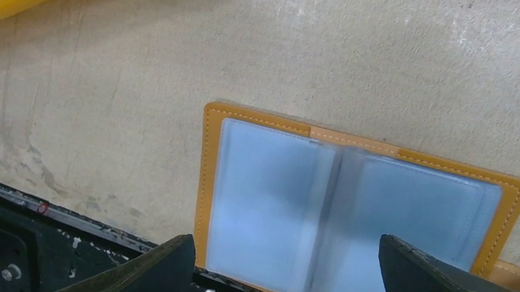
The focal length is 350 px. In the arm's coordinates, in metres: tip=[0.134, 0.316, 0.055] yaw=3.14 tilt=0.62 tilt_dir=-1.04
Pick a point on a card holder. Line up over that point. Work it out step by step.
Card holder: pixel (356, 142)
Where the gripper would land: (311, 216)
Offset right in the image ≈ 0.022 m
Offset up in the image ≈ 0.040 m
Image right, in the arm's axes = (cos(yaw), sin(yaw)) = (cos(3.14), sin(3.14)) = (-1.000, 0.002)
Image up, in the arm's axes = (-sin(yaw), cos(yaw)) = (-0.002, -1.000)
Move = offset right · image right + offset up · image up = 0.022 · (-1.000, 0.002) + 0.040 · (-0.002, -1.000) = (-0.022, -0.040) m
Goal = tip + move = (0.134, 0.316) + (-0.022, -0.040) = (0.112, 0.276) m
Distance to move = √((-0.022)² + (-0.040)²) = 0.046 m
Lined up to begin with (within 0.02 m)? 0.046 ≥ 0.02, so no
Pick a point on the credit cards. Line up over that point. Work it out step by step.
Credit cards: pixel (265, 201)
Where the gripper would land: (311, 216)
Offset right in the image ≈ -0.025 m
Offset up in the image ≈ 0.006 m
Image right, in the arm's axes = (cos(yaw), sin(yaw)) = (cos(3.14), sin(3.14)) = (-1.000, 0.002)
Image up, in the arm's axes = (-sin(yaw), cos(yaw)) = (-0.002, -1.000)
Move = offset right · image right + offset up · image up = -0.025 · (-1.000, 0.002) + 0.006 · (-0.002, -1.000) = (0.025, -0.006) m
Goal = tip + move = (0.134, 0.316) + (0.025, -0.006) = (0.159, 0.310) m
Distance to move = √(0.025² + (-0.006)²) = 0.026 m
Lined up to begin with (within 0.02 m)? 0.026 ≥ 0.02, so no
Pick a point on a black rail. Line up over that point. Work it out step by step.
Black rail: pixel (63, 228)
Where the gripper would land: (311, 216)
Offset right in the image ≈ -0.190 m
Offset up in the image ≈ -0.035 m
Image right, in the arm's axes = (cos(yaw), sin(yaw)) = (cos(3.14), sin(3.14)) = (-1.000, 0.002)
Image up, in the arm's axes = (-sin(yaw), cos(yaw)) = (-0.002, -1.000)
Move = offset right · image right + offset up · image up = -0.190 · (-1.000, 0.002) + (-0.035) · (-0.002, -1.000) = (0.190, 0.035) m
Goal = tip + move = (0.134, 0.316) + (0.190, 0.035) = (0.324, 0.351) m
Distance to move = √(0.190² + 0.035²) = 0.193 m
Lined up to begin with (within 0.02 m)? 0.193 ≥ 0.02, so no
